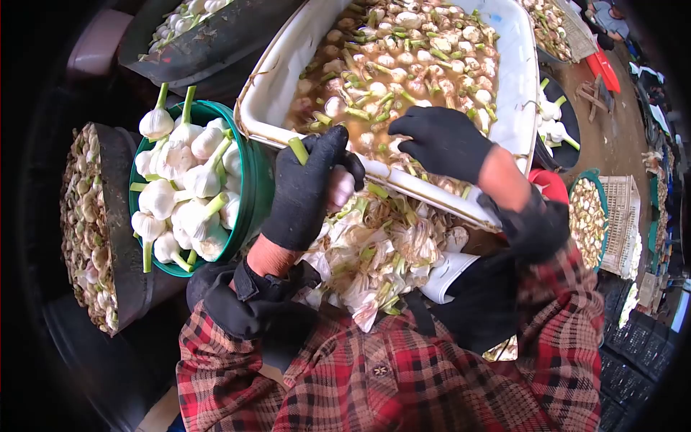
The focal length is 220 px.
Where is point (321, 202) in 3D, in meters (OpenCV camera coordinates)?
(-0.033, -0.017, 0.186)

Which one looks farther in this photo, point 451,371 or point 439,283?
point 439,283

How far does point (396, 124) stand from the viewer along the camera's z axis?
0.799ft

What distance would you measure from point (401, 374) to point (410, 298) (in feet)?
0.87

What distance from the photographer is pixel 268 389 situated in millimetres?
184

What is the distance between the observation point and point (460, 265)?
45.1 centimetres

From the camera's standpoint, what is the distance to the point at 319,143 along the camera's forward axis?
0.574 ft

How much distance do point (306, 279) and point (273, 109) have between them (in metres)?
0.30

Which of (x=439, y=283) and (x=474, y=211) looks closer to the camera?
(x=474, y=211)

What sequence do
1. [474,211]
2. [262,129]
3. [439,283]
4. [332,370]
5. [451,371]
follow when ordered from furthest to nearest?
[439,283] → [474,211] → [262,129] → [332,370] → [451,371]

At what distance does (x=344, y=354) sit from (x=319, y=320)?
129mm

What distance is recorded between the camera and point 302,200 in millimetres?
171

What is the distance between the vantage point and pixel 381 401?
0.15 m

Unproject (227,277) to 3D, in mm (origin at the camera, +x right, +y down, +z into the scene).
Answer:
(-148, 61, 209)

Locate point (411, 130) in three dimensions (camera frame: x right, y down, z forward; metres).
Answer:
(0.055, -0.101, 0.222)

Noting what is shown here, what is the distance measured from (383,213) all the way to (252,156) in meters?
0.26

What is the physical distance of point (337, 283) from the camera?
38.5cm

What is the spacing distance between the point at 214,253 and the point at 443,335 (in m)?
0.43

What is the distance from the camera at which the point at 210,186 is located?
0.25 meters

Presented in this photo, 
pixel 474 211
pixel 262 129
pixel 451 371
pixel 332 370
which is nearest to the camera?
pixel 451 371

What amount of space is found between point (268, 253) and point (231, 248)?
0.480 feet

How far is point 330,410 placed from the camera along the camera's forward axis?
0.535 feet

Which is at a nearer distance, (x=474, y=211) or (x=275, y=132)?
(x=275, y=132)
